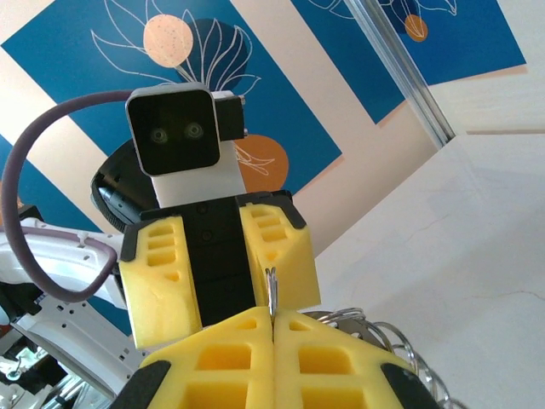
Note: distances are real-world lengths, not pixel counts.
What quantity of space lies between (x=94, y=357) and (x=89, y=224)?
374 millimetres

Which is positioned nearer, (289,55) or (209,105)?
(209,105)

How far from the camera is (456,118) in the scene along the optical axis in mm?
782

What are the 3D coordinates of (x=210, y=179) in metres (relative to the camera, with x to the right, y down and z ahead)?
(-0.034, -0.014, 0.190)

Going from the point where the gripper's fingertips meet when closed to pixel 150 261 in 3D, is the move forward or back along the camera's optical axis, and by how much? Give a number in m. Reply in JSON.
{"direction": "forward", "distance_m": 0.037}

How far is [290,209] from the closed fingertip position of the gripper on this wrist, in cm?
7.6

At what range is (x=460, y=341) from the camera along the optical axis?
0.392m

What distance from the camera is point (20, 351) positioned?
1105mm

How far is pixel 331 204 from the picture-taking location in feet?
2.720

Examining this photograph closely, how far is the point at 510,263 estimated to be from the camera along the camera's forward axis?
1.403 feet

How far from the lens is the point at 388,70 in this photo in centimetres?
79.2

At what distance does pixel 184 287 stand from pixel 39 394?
1459 mm

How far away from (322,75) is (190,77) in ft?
0.974

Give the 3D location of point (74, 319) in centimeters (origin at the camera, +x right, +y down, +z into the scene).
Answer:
(-25.8, 15.1, 43.6)

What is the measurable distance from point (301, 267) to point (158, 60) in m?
0.702

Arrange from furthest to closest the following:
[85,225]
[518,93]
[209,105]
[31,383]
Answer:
1. [31,383]
2. [85,225]
3. [518,93]
4. [209,105]

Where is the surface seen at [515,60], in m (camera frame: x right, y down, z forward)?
(0.411, -0.241, 0.556)

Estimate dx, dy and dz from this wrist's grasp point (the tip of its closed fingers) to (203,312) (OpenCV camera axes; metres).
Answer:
(-0.038, 0.025, 0.088)

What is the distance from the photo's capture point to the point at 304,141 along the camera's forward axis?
0.787m

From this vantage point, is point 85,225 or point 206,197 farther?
point 85,225

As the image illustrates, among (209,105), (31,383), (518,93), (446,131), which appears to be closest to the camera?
(209,105)

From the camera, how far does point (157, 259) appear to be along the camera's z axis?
0.432 feet

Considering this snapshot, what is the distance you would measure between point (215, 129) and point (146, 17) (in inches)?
25.53

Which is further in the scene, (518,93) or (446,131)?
(446,131)

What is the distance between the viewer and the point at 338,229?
0.845 meters

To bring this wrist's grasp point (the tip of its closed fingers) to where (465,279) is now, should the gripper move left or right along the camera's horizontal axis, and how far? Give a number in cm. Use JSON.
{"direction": "right", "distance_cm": 26.5}
